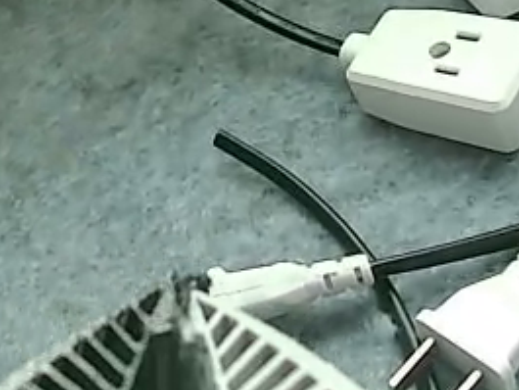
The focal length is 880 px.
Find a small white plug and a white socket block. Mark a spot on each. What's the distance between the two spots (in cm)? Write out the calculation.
Small white plug: pixel (480, 332), depth ≈ 18.6 cm
White socket block: pixel (451, 75), depth ≈ 22.4 cm
Difference in the image plane ≈ 5.8 cm
Depth difference = 22.4 - 18.6 = 3.8 cm
Total distance = √(difference in the image plane² + depth difference²) = √(5.8² + 3.8²) = 6.9 cm
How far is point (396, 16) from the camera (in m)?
0.247
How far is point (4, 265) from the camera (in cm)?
27.3
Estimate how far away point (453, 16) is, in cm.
23.7
